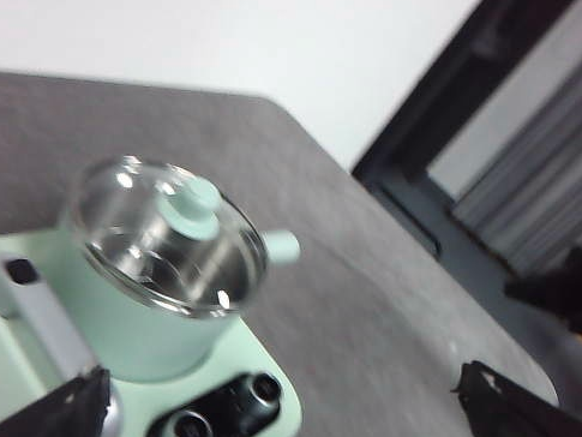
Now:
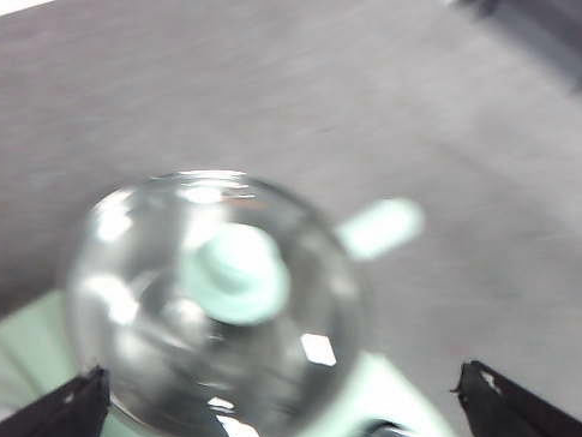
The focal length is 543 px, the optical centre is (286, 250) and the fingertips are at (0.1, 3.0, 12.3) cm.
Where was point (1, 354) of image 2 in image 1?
out of view
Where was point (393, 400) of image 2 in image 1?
[262, 362]
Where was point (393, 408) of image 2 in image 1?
[261, 367]
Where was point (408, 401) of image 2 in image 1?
[273, 366]
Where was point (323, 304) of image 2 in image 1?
[236, 260]
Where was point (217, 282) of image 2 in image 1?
[181, 211]
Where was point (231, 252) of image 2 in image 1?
[198, 189]
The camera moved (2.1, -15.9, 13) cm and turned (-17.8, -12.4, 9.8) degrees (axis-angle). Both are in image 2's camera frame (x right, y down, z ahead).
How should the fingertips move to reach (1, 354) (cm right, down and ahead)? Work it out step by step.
In image 1: out of view, so can't triangulate
Depth by eye ≈ 29.0 cm
Right of the camera ≈ -15.0 cm
Down from the camera ≈ 5.5 cm
From the fingertips = (right, down, depth) - fingertips = (-15.0, 5.5, 29.0) - (0.1, 3.0, 12.3) = (-15.1, 2.5, 16.7) cm
Is that point where the fingertips would close? no
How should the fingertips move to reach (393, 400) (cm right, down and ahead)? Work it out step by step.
In image 1: (262, 362)
Lens distortion: small
With the camera's turn undone = (262, 362) rotated by (17.8, 12.4, -9.8) degrees = (385, 184)
Parallax in y = 184 - 400 = -216 px
Pixels from centre = 184 - 250 = -66 px
Depth = (focal length * move down - pixels from centre * move ahead) / parallax = (543 * (-15.9) - (-66) * 13) / (-216) = (-8633.7 - (-858)) / (-216) = -7775.7 / (-216) = 36.0 cm
Right of the camera = (x - centre x) * depth / focal length = (393 - 286) * 36.0 / 543 = 7.1 cm
Down from the camera = (y - centre y) * depth / focal length = (400 - 250) * 36.0 / 543 = 9.9 cm
From the fingertips = (right, down, depth) - fingertips = (7.1, 9.9, 36.0) - (0.1, 3.0, 12.3) = (7.0, 6.9, 23.7) cm
Is that point where the fingertips would close? no
